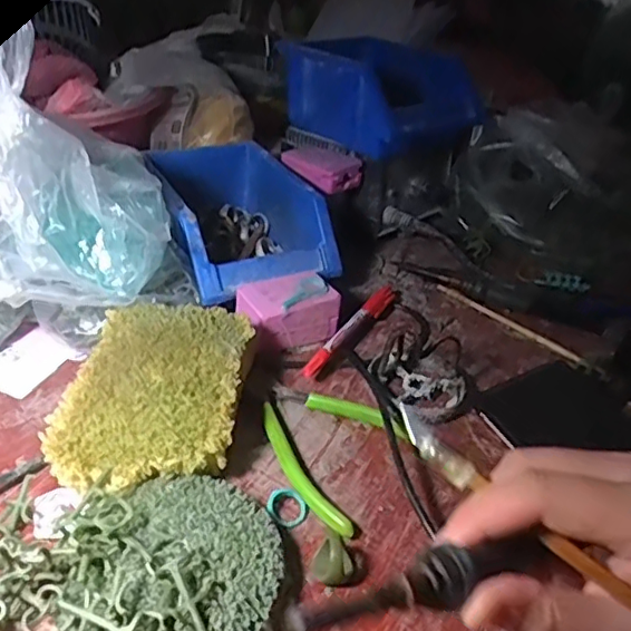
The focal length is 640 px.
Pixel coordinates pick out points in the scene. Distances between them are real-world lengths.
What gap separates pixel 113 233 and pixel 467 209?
361 mm

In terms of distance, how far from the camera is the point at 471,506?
242 millimetres

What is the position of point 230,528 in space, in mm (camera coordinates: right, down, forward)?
(-42, 106, 317)

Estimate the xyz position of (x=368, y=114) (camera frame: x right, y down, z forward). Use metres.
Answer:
(0.046, -0.175, 0.557)

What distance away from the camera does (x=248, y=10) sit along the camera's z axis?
0.930 m

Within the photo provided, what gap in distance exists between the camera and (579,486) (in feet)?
0.750

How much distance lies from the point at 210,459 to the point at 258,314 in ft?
0.432

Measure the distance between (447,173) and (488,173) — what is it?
5.8 cm

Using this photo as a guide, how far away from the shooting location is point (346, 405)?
42.4cm

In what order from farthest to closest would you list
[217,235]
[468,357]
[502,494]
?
[217,235], [468,357], [502,494]

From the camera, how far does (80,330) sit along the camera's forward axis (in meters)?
0.439

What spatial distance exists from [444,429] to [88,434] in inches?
8.83

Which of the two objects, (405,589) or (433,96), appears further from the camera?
(433,96)

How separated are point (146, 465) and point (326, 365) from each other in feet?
0.528

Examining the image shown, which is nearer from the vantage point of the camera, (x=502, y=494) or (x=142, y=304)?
(x=502, y=494)

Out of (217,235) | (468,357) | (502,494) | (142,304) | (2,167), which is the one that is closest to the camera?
(502,494)

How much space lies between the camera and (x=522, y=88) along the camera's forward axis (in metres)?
0.838

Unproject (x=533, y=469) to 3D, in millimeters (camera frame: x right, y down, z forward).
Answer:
(81, 57, 237)

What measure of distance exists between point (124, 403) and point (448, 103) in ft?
1.419

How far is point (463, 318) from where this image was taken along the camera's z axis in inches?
21.26

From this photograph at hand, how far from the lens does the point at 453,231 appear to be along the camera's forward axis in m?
0.663

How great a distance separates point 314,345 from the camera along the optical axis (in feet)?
1.610

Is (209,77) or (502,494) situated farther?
(209,77)
